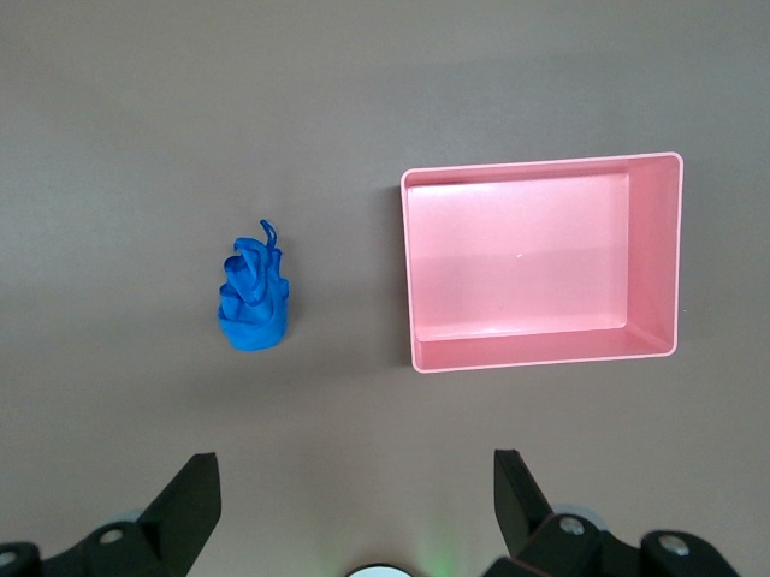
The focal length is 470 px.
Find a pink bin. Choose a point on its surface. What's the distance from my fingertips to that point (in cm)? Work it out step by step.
Where the fingertips would meet: pixel (357, 459), depth ≈ 16.4 cm
Pink bin: pixel (542, 263), depth ≈ 63.5 cm
Ahead = object depth - fingertip depth = 63.5 - 16.4 = 47.1 cm
Right of the fingertips ≈ 22.1 cm
Down from the fingertips ≈ -9.6 cm
Total distance = √(ahead² + right² + down²) = √(47.1² + 22.1² + (-9.6)²) = 52.9 cm
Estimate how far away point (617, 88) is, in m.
0.60
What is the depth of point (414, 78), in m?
0.60
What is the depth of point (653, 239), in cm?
57.8
